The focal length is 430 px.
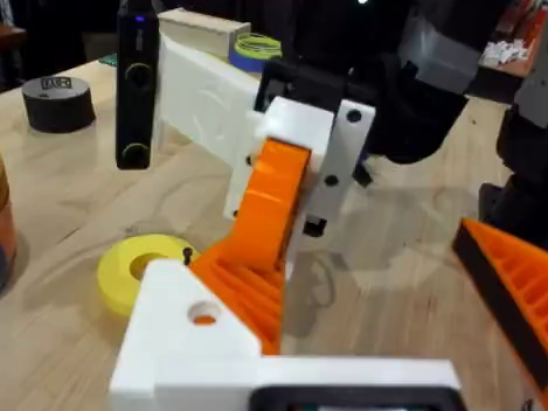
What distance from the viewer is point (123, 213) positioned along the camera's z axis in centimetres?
44.6

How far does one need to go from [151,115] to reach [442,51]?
209 millimetres

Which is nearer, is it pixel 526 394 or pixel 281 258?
pixel 281 258

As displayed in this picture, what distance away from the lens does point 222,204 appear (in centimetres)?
48.1

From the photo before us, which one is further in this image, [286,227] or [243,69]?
[243,69]

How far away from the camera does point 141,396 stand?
105 mm

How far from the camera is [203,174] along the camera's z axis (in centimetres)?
52.9

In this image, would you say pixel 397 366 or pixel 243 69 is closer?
pixel 397 366

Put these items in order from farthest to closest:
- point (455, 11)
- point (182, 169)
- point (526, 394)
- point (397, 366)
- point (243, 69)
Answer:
point (243, 69), point (182, 169), point (526, 394), point (455, 11), point (397, 366)

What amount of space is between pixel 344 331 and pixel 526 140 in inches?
10.04

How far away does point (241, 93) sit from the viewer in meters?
0.26

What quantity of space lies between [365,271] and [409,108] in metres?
0.18

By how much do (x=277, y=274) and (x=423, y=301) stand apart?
279mm

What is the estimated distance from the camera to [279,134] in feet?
0.61

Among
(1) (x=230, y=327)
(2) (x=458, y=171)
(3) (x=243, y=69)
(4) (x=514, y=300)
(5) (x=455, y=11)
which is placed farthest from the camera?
(3) (x=243, y=69)

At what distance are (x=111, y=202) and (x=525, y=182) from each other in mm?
430

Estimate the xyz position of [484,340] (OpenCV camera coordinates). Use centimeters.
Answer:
(18.1, 11.7, 37.4)

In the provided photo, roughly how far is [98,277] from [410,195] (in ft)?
1.27

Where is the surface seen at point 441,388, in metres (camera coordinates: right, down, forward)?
(0.038, 0.042, 0.098)

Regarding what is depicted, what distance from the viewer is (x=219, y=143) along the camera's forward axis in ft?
0.93

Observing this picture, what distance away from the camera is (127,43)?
0.950 ft

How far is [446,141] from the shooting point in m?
0.70

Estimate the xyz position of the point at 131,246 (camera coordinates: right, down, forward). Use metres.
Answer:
(-0.130, 0.038, 0.384)
